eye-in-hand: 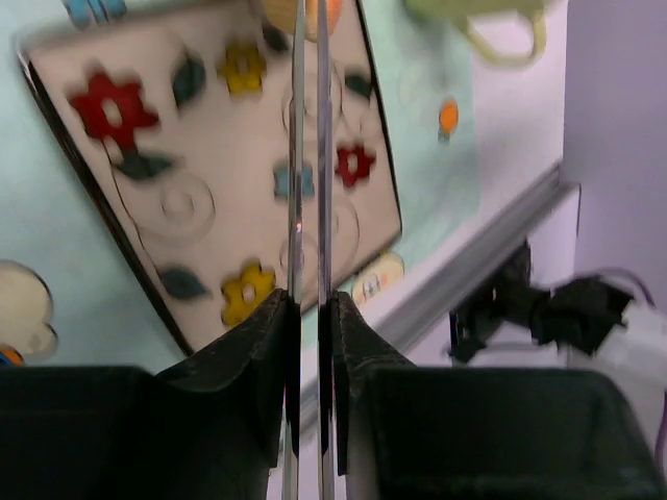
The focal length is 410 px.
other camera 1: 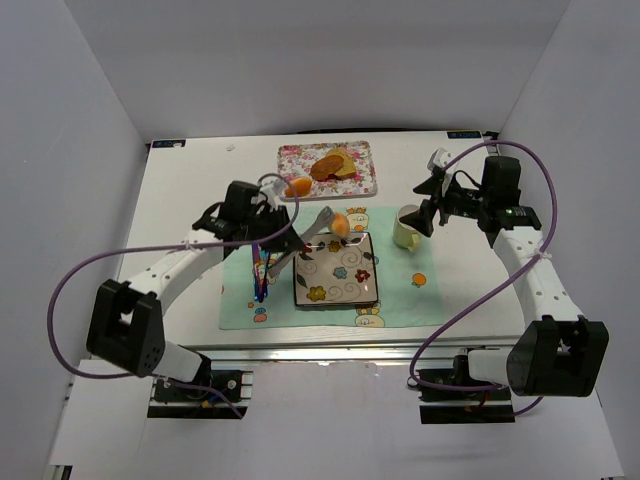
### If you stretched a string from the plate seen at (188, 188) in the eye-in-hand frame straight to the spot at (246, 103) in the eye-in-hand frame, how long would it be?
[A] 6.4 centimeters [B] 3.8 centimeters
[A]

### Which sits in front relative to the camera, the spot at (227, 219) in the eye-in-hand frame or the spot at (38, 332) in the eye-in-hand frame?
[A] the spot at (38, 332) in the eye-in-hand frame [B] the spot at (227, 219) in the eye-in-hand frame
[A]

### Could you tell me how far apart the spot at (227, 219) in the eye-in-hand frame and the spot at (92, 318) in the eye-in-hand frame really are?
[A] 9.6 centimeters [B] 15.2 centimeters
[A]

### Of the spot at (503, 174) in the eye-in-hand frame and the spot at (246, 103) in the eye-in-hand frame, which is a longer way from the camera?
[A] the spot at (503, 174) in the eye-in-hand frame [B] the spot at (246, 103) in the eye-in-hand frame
[A]

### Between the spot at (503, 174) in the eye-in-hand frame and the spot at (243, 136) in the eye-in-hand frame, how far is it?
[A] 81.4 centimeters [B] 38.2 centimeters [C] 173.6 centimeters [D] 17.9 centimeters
[B]

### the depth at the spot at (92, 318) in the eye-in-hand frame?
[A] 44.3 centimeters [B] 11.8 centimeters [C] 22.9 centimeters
[C]

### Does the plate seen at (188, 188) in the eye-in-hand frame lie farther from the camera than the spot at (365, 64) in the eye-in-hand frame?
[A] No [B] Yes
[A]

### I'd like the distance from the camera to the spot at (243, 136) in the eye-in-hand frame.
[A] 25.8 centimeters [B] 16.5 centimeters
[A]

